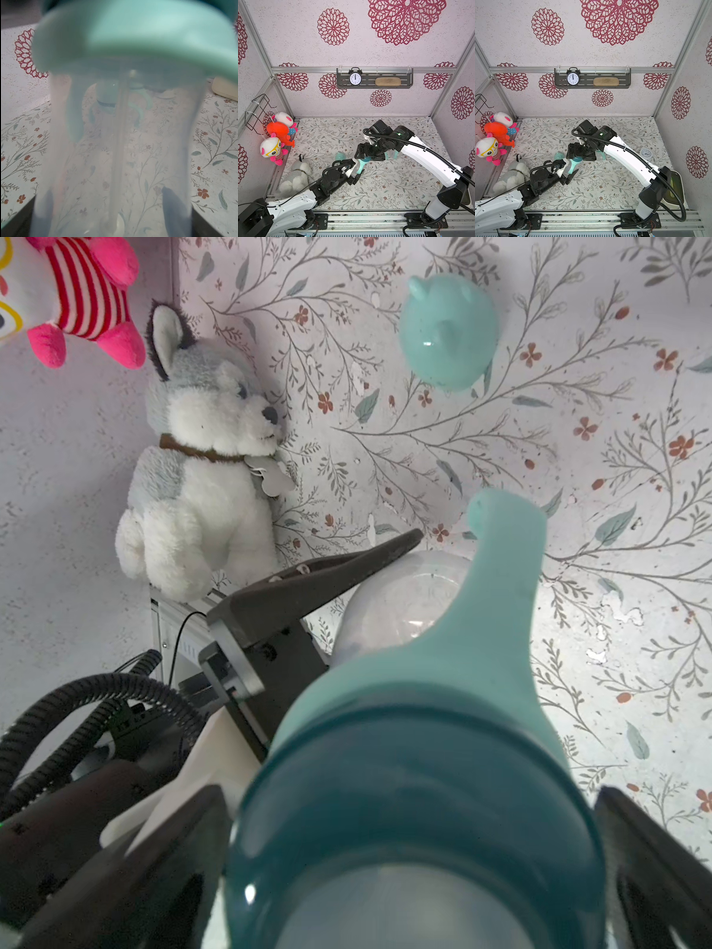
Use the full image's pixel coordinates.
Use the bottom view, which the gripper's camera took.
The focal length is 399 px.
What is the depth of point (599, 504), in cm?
28.0
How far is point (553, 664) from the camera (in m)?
0.32
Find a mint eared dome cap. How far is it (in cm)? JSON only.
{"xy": [449, 330], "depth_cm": 26.1}
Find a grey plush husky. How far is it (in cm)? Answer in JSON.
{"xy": [203, 472], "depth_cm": 37.1}
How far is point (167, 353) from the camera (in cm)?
33.7
